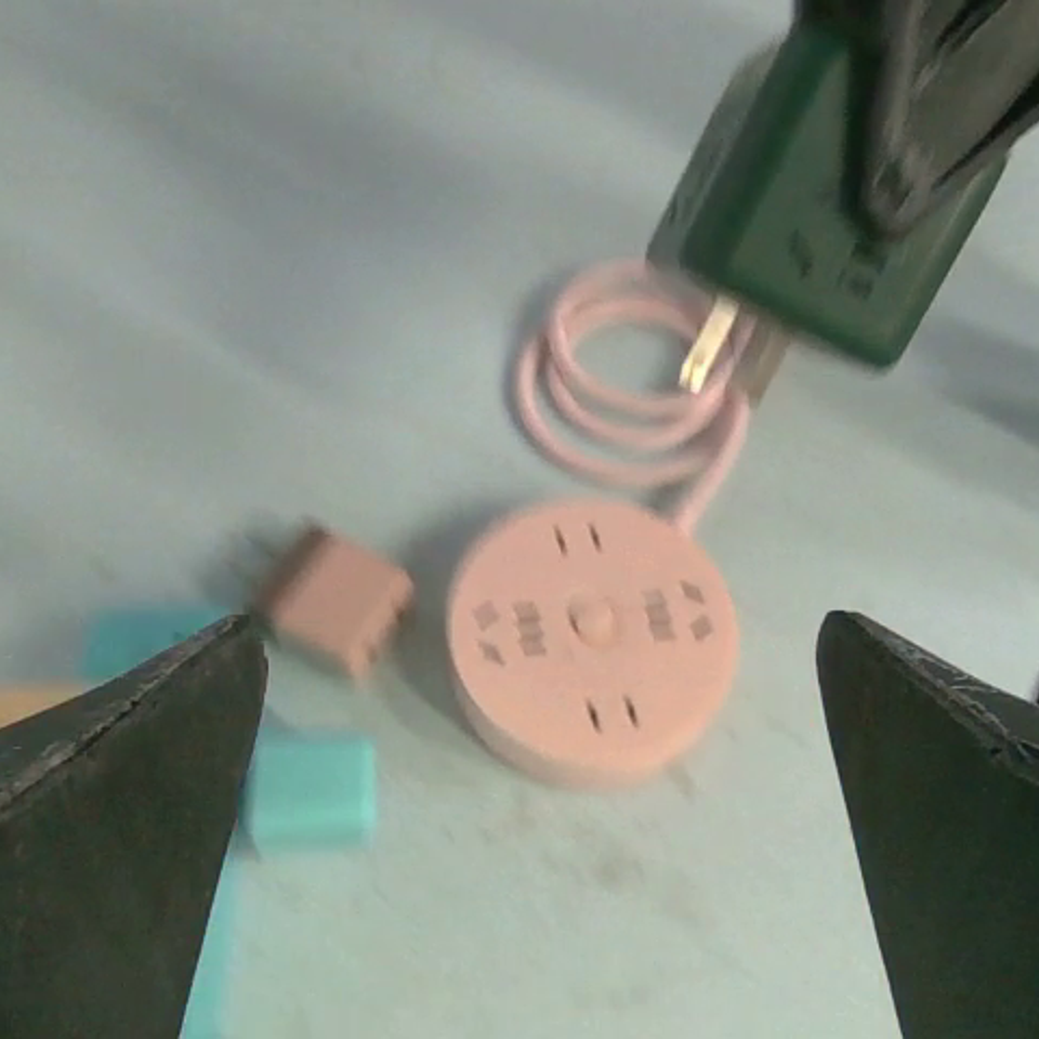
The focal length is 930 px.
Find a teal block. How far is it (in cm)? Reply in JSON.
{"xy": [310, 791], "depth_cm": 24.8}
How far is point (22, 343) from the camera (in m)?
0.395
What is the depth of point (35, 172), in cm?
44.6
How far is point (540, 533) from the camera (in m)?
0.338
